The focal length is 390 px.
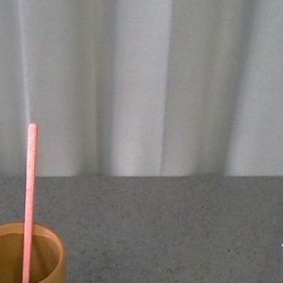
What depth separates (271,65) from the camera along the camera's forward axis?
59.4 cm

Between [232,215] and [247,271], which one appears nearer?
[247,271]

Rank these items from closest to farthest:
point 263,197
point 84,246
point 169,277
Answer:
1. point 169,277
2. point 84,246
3. point 263,197

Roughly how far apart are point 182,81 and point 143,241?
23.8 cm

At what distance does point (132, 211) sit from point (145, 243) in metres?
0.067

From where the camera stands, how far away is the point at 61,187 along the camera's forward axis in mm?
609

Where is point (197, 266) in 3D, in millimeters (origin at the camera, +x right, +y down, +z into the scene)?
(67, 153, 484)

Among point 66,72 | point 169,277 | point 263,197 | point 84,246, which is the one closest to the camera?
point 169,277

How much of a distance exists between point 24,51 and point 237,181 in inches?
15.50

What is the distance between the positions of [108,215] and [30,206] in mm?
238

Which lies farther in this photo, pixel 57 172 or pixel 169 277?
pixel 57 172

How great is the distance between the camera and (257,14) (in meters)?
0.561

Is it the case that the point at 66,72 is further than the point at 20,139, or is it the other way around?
the point at 20,139

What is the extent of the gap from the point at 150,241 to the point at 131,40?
0.277m

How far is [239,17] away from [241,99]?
0.126 meters

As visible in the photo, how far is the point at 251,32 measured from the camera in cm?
57.3

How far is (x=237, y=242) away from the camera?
529 millimetres

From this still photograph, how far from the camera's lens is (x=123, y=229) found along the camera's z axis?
1.747ft

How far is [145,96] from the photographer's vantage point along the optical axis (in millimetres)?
589

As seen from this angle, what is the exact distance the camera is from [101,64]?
1.917ft

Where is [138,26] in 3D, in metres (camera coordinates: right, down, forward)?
(-0.005, -0.159, 0.541)

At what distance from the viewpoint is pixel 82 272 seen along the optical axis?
18.06 inches

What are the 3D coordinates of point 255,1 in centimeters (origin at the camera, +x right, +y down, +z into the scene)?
(15.1, -18.9, 55.4)
